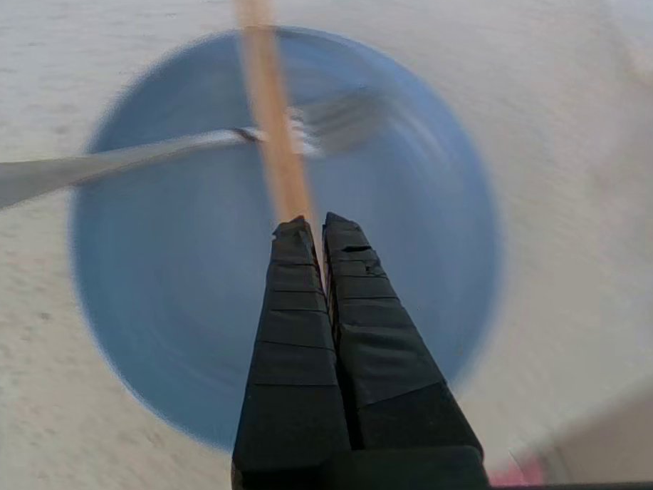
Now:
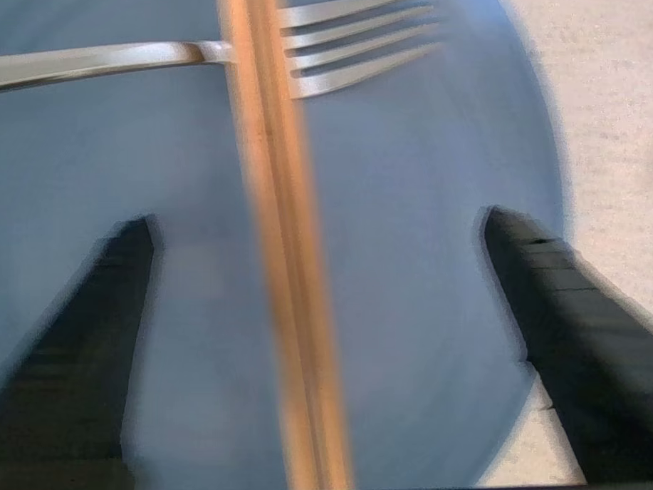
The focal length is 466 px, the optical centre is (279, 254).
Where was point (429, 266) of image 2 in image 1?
[412, 246]
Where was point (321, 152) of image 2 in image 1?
[333, 179]
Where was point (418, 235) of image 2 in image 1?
[402, 226]
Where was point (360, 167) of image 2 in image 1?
[359, 187]
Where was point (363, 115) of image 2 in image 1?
[358, 157]
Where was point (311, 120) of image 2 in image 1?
[326, 161]
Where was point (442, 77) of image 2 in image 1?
[407, 131]
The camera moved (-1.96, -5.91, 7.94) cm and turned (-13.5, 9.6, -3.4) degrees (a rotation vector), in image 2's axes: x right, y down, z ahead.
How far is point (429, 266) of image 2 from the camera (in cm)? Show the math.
Match in image 1: (412, 246)
Lens distortion: small
Corrected for the turn = (412, 246) rotated by (13.5, -9.6, 3.4) degrees = (337, 141)
Disparity in y = 141 - 266 = -125 px
Pixels from centre = 141 - 254 = -113 px
Depth = (focal length × move down - pixels from centre × move ahead) / disparity = (466 × (-5.91) - (-113) × 7.94) / (-125) = (-2754.06 - (-897.22)) / (-125) = -1856.84 / (-125) = 14.9 cm
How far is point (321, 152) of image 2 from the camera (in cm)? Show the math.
Match in image 1: (333, 179)
Lens distortion: small
Corrected for the turn = (333, 179) rotated by (13.5, -9.6, 3.4) degrees = (263, 62)
Disparity in y = 62 - 152 = -90 px
Pixels from centre = 62 - 254 = -192 px
Depth = (focal length × move down - pixels from centre × move ahead) / disparity = (466 × (-5.91) - (-192) × 7.94) / (-90) = (-2754.06 - (-1524.48)) / (-90) = -1229.58 / (-90) = 13.7 cm
